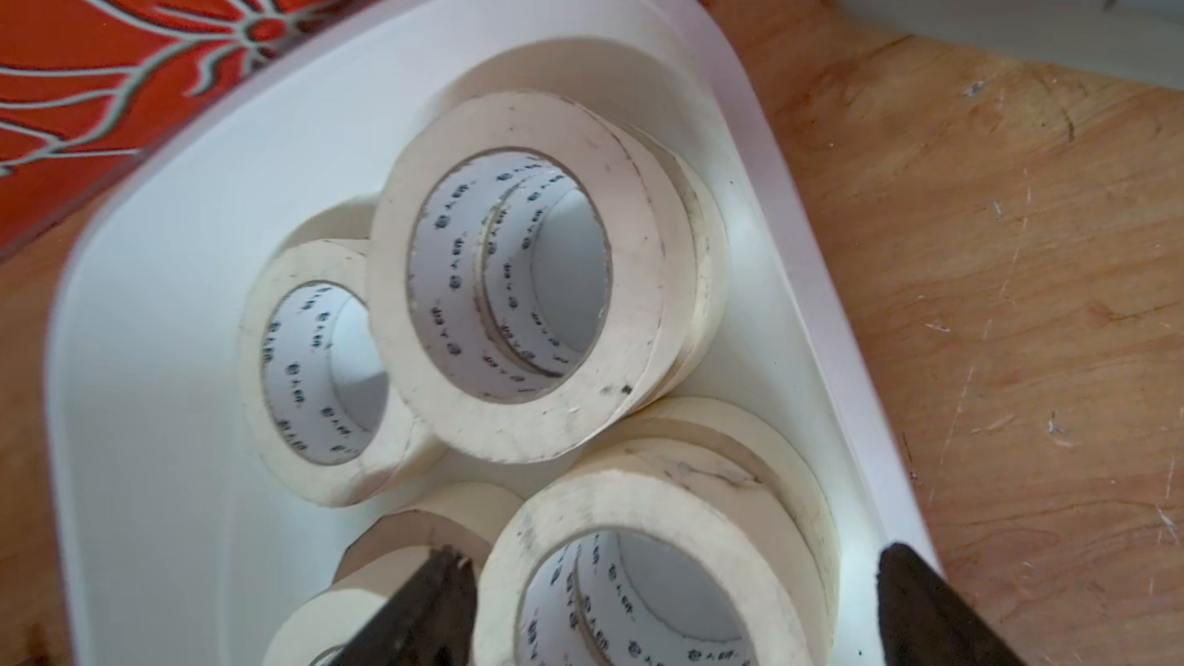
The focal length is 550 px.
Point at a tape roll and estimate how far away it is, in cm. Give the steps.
Pixel: (339, 437)
Edges: (276, 256), (368, 496)
Apparent size = sqrt((368 - 276)^2 + (496 - 256)^2) = 257 px
Actual size ≈ 11.8 cm
Distance from the camera = focal length * actual size / apparent size = 550 * 11.8 / 257 = 25.3 cm
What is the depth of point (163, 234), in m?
0.24
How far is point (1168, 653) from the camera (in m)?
0.19
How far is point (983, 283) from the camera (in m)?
0.21
